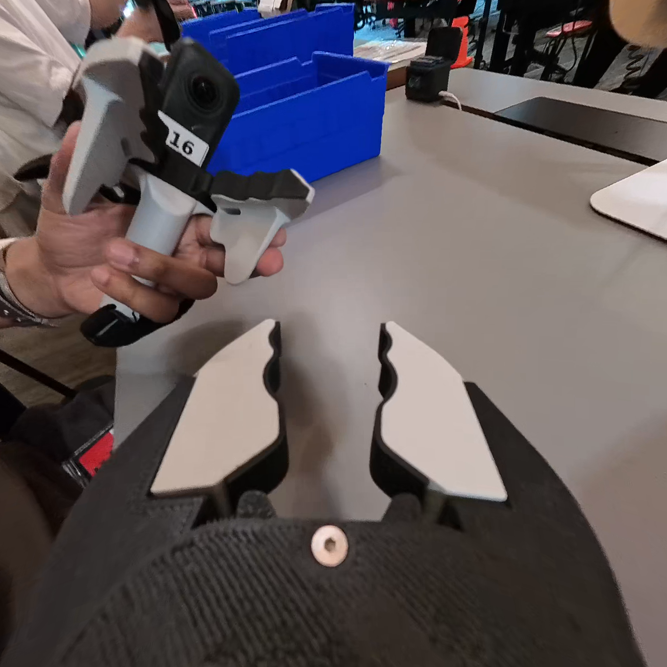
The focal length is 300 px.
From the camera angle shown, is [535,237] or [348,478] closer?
[348,478]

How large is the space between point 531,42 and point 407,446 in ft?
9.144

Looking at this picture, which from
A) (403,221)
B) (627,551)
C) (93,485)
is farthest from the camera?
(403,221)

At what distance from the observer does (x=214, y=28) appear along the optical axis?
39.67 inches

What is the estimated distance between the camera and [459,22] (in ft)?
8.279

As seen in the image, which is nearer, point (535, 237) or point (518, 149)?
point (535, 237)

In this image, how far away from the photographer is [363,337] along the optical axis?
23.9cm

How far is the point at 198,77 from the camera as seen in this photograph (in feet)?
0.663

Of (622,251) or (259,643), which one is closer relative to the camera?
(259,643)

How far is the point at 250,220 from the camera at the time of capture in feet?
0.559

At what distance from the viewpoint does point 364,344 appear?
0.235 meters

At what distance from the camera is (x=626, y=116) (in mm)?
415

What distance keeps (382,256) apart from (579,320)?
170 millimetres

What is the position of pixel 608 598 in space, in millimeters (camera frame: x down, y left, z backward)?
(43, -45, -48)

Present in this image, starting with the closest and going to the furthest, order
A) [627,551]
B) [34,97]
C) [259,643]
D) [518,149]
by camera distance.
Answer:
[259,643] → [627,551] → [518,149] → [34,97]

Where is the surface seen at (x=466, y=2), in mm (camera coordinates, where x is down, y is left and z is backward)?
(-1947, -784, -1805)

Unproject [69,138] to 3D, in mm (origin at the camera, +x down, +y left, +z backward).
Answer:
(-85, 116, -132)

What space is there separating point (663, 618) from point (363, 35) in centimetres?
528.4

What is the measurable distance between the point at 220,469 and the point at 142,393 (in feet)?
0.701

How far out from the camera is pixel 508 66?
2100 millimetres

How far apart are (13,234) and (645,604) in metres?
1.284

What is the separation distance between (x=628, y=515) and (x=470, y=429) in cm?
14.4

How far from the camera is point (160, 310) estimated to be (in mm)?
174
